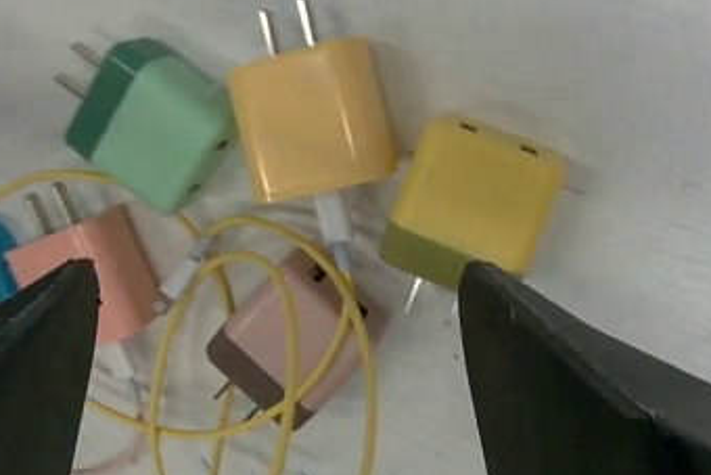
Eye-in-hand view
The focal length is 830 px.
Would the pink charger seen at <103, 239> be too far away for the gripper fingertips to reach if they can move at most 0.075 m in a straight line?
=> yes
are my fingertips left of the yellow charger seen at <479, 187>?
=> yes
